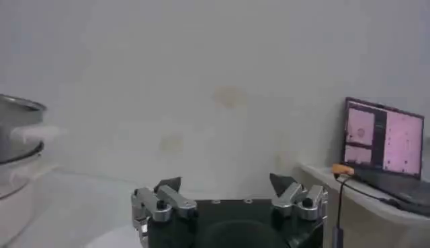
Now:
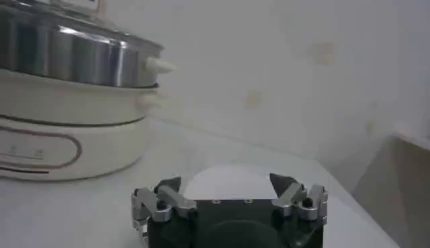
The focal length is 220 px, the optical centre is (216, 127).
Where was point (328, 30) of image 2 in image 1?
[231, 77]
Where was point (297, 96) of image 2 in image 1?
[210, 137]
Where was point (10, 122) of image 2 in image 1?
out of view
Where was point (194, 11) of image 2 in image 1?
[101, 61]
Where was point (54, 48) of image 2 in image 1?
out of view
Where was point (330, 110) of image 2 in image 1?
[242, 148]
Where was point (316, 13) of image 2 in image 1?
[219, 62]
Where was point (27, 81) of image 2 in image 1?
out of view
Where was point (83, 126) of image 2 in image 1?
out of view
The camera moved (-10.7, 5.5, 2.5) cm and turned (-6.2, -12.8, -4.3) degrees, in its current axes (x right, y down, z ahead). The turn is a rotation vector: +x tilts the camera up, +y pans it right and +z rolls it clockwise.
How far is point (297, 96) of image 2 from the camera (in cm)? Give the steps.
Same point in image 1: (210, 137)
Lens distortion: small
With the camera's turn undone = (210, 137) rotated by (6.2, 12.8, 4.3) degrees = (260, 114)
Shift in x = 260 - 297 = -37 px
Pixels from centre = 260 - 216 = 44 px
Depth = (focal length × move right - pixels from centre × move ahead) / shift = (220 × (-10.7) - 44 × 2.5) / (-37) = (-2354 - 110) / (-37) = -2464 / (-37) = 66.6 cm
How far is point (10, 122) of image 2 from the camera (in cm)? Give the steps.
Same point in image 1: out of view, so can't triangulate
Depth ≈ 27.0 cm
